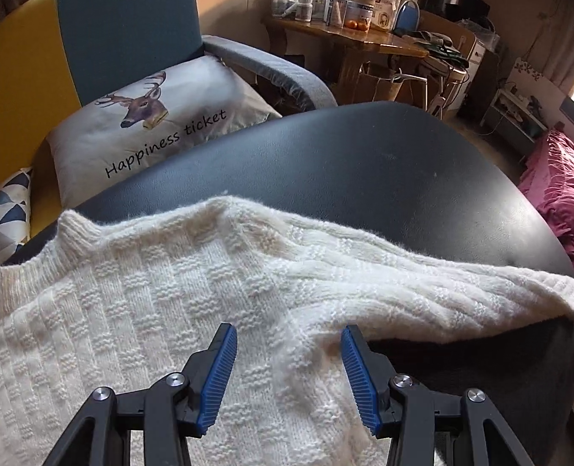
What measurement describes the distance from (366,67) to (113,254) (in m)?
1.122

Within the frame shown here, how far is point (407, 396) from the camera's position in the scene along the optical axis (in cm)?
6.3

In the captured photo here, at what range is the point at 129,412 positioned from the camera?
0.056 meters

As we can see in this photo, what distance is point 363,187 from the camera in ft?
0.810

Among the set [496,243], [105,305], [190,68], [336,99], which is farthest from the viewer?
[336,99]

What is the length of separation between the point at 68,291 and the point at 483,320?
1.004ft

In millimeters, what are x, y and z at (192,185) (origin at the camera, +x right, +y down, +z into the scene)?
(-89, -46, 232)

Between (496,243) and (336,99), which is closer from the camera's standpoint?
(496,243)

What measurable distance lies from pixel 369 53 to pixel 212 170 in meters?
0.746

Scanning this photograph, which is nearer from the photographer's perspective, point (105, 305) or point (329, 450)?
point (329, 450)

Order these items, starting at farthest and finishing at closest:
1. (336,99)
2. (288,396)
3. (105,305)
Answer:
1. (336,99)
2. (105,305)
3. (288,396)

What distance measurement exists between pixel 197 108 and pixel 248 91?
13.1 cm

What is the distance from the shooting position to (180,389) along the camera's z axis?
66 millimetres

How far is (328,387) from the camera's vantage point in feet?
0.371

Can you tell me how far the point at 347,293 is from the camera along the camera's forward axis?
14.1cm

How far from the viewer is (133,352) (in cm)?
13.0

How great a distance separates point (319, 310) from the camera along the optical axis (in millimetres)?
135

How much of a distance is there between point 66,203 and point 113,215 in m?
0.321

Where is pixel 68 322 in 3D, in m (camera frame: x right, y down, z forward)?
(-0.160, 0.059, 0.131)

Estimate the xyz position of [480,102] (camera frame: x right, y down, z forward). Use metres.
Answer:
(1.637, -1.182, 1.558)

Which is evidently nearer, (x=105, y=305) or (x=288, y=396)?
(x=288, y=396)

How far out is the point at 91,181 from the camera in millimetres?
392

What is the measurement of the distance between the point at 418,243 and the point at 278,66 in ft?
1.437
